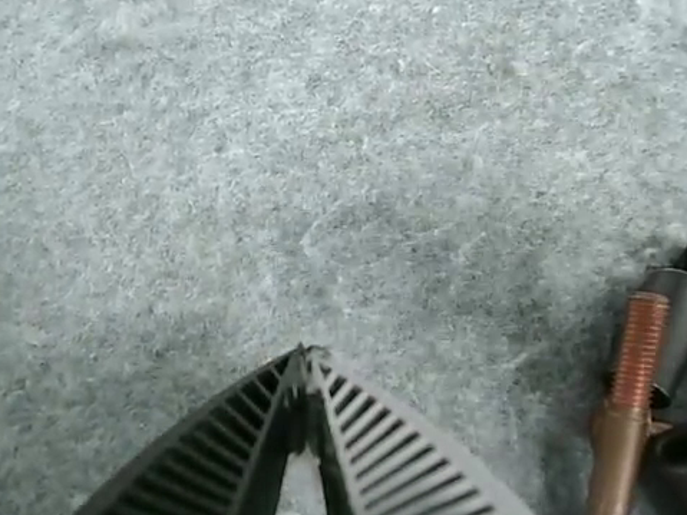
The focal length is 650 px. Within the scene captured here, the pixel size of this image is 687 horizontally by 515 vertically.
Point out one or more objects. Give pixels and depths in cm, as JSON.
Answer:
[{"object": "bolt", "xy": [624, 412], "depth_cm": 14.7}]

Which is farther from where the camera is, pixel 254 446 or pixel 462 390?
pixel 462 390

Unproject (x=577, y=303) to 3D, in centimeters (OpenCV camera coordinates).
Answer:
(6.7, 1.3, 18.8)

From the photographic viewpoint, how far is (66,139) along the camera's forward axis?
0.734 ft

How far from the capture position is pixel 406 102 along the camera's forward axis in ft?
0.728

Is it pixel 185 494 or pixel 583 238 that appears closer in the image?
pixel 185 494

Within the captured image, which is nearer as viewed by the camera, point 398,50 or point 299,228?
point 299,228

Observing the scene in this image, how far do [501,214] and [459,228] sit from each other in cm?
1.4

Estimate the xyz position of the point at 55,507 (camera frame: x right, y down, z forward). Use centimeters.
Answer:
(-7.8, 6.7, 17.0)

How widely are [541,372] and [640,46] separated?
123 mm

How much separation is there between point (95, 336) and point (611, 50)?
0.194m

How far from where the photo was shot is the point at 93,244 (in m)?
0.204

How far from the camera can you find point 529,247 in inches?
7.72

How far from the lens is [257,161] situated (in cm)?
21.5

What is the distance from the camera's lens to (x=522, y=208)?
0.662 feet

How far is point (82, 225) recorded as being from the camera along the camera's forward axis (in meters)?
0.208

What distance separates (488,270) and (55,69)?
173 mm

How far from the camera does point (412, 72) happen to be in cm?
22.7
